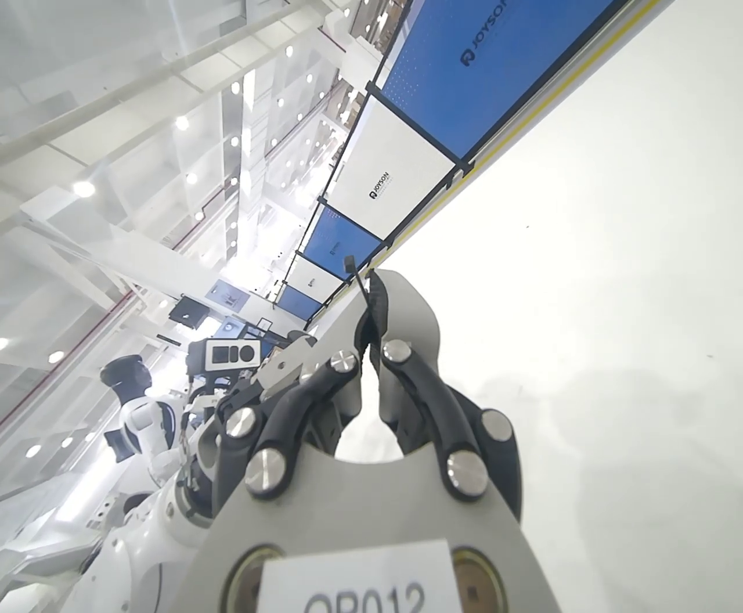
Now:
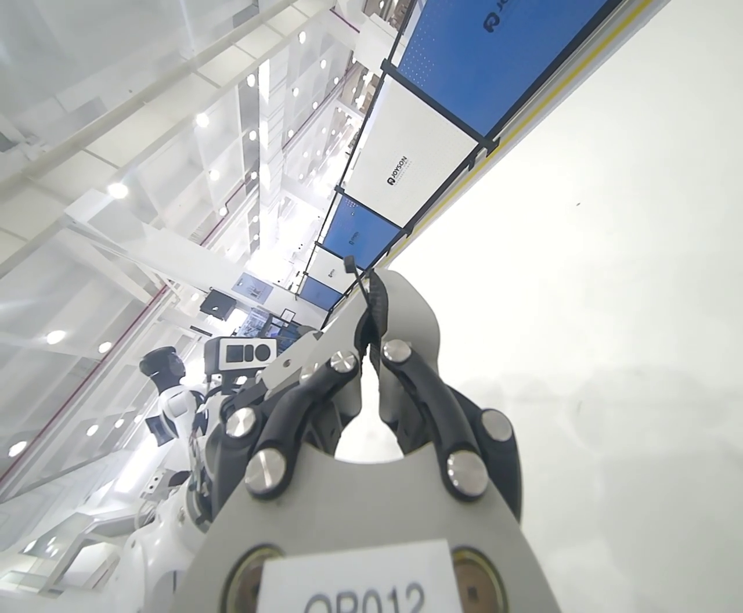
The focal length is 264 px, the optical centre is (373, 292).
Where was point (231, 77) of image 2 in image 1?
[215, 83]
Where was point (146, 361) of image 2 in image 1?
[108, 370]
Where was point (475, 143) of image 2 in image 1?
[452, 164]
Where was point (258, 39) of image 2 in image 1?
[245, 49]
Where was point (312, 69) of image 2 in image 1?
[297, 82]
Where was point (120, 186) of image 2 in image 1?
[87, 185]
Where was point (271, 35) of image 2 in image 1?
[258, 46]
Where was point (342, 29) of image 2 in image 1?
[329, 48]
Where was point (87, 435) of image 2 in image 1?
[26, 457]
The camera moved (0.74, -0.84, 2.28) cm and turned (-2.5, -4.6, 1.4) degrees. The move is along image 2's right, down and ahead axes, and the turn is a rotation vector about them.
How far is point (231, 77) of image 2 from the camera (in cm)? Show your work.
In image 1: (215, 83)
Lens distortion: small
Without the rotation = (215, 83) rotated by (2.5, 4.6, -1.4) degrees = (233, 77)
Disparity in x = 233 - 231 = 2 px, too small to triangulate
Estimated depth: about 504.9 cm
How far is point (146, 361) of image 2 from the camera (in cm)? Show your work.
In image 1: (108, 370)
Lens distortion: too large to triangulate
Estimated depth: about 150.3 cm
